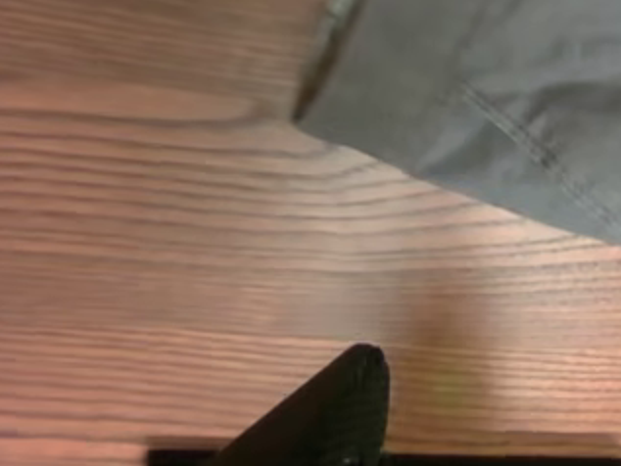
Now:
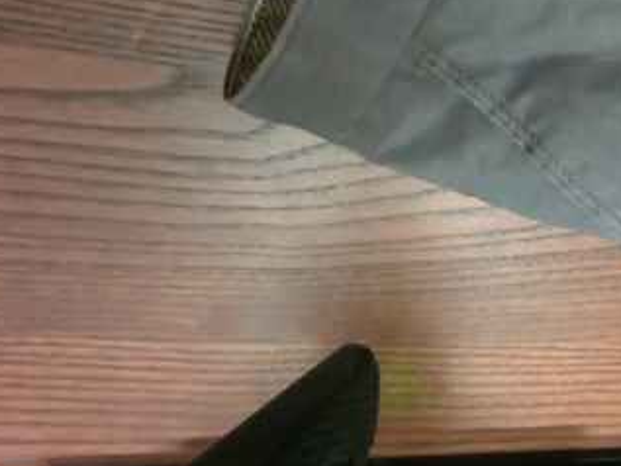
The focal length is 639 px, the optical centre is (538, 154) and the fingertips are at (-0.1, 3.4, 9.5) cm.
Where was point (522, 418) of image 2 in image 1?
[558, 422]
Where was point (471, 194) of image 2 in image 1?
[499, 206]
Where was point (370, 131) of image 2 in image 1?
[409, 150]
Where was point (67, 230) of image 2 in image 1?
[170, 234]
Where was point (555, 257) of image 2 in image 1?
[581, 267]
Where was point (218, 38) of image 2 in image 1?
[289, 76]
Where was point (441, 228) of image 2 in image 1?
[477, 237]
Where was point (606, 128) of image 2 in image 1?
[611, 145]
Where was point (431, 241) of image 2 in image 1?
[469, 250]
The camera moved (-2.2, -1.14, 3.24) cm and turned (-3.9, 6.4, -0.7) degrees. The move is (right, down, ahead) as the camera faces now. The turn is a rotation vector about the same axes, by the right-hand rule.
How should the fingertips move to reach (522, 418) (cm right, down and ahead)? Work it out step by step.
Match in image 1: (558, 422)
Lens distortion: small
With the camera's turn undone = (558, 422) rotated by (3.9, -6.4, 0.7) degrees = (484, 373)
Disparity in y = 373 - 418 = -45 px
Pixels from centre = 373 - 154 = 219 px
Depth = (focal length * move down - pixels from centre * move ahead) / disparity = (639 * (-1.14) - 219 * 3.24) / (-45) = (-728.46 - 709.56) / (-45) = -1438.02 / (-45) = 32.0 cm
Right of the camera = (x - centre x) * depth / focal length = (522 - 538) * 32.0 / 639 = -0.8 cm
Down from the camera = (y - centre y) * depth / focal length = (418 - 154) * 32.0 / 639 = 13.2 cm
From the fingertips = (right, down, depth) - fingertips = (-0.8, 13.2, 32.0) - (-0.1, 3.4, 9.5) = (-0.7, 9.8, 22.5) cm
Between the fingers? no
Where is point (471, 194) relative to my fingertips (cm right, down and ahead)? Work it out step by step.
Match in image 1: (499, 206)
Lens distortion: small
With the camera's turn undone = (499, 206) rotated by (3.9, -6.4, 0.7) degrees = (426, 162)
Disparity in x = 426 - 471 = -45 px
Pixels from centre = 426 - 538 = -112 px
Depth = (focal length * move right - pixels from centre * move ahead) / disparity = (639 * (-2.2) - (-112) * 3.24) / (-45) = (-1405.8 - (-362.88)) / (-45) = -1042.92 / (-45) = 23.2 cm
Right of the camera = (x - centre x) * depth / focal length = (471 - 538) * 23.2 / 639 = -2.4 cm
Down from the camera = (y - centre y) * depth / focal length = (194 - 154) * 23.2 / 639 = 1.5 cm
From the fingertips = (right, down, depth) - fingertips = (-2.4, 1.5, 23.2) - (-0.1, 3.4, 9.5) = (-2.3, -1.9, 13.7) cm
Between the fingers? no
